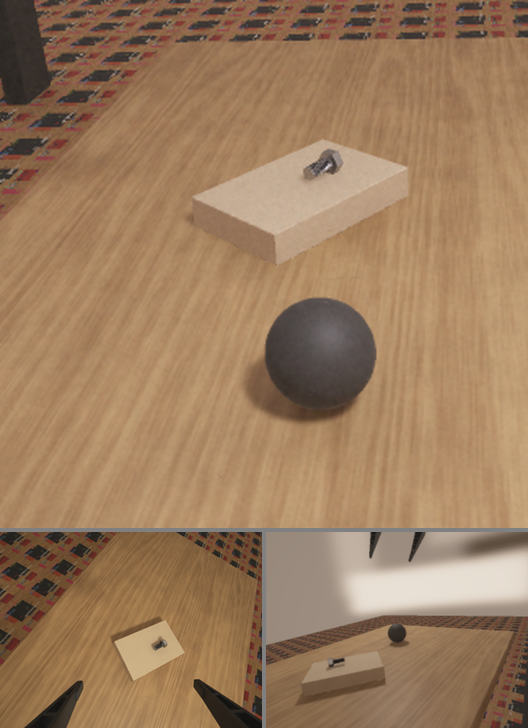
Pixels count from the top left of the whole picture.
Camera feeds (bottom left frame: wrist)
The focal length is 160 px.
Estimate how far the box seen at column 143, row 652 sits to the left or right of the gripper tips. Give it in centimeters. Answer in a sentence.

Lining my fingers up with the box seen at column 143, row 652 takes a sideways move of 3.1 cm right.

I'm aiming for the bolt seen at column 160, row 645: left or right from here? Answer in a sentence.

Aligning the TCP with the bolt seen at column 160, row 645 requires a shift to the right.

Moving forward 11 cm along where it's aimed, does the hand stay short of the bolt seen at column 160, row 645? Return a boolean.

true

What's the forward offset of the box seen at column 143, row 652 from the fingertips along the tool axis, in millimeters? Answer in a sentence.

Measured along the approach axis, the fingertips are short of the box seen at column 143, row 652 by 244 mm.

